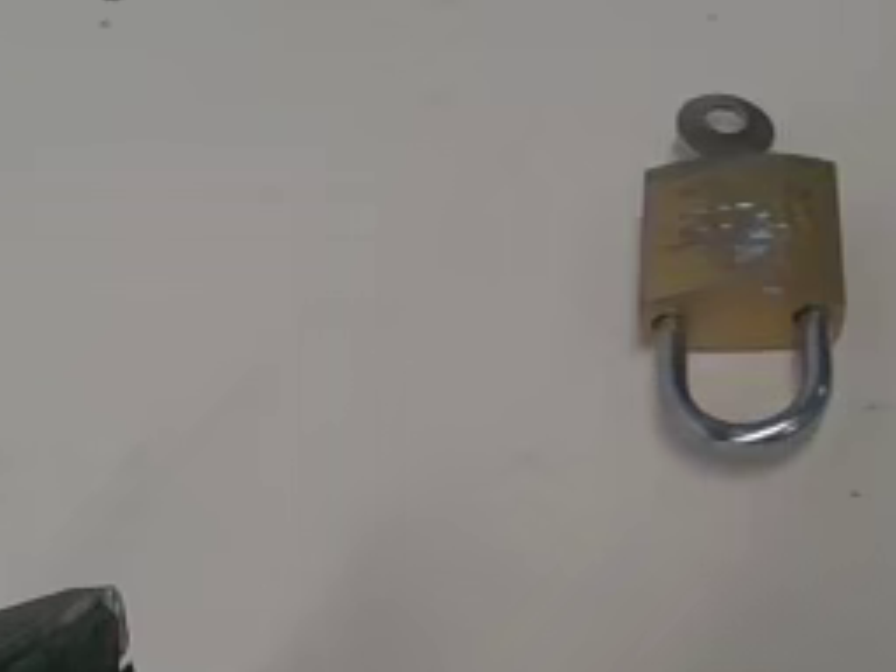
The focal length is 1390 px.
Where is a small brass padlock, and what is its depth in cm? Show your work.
Pixel: (743, 218)
Edges: (642, 271), (841, 271)
Apparent size = 841 - 642 = 199 px
Actual size ≈ 2.3 cm
Depth = focal length * actual size / apparent size = 1390 * 2.3 / 199 = 16.1 cm
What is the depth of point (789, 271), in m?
0.16
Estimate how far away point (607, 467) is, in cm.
15.4
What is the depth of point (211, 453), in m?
0.16
